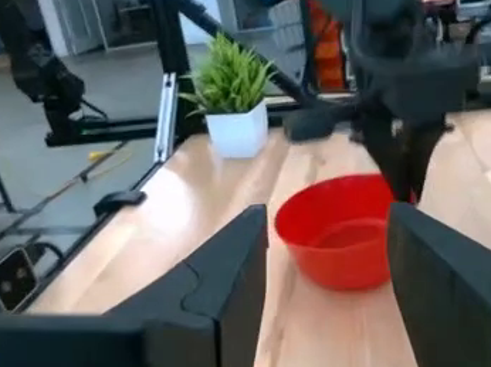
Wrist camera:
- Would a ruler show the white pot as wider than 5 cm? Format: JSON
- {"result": true}
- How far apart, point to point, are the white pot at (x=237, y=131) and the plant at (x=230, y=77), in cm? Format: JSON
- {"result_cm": 7.4}
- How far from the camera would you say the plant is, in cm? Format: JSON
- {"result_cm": 59.2}
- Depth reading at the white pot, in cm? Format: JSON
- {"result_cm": 61.9}
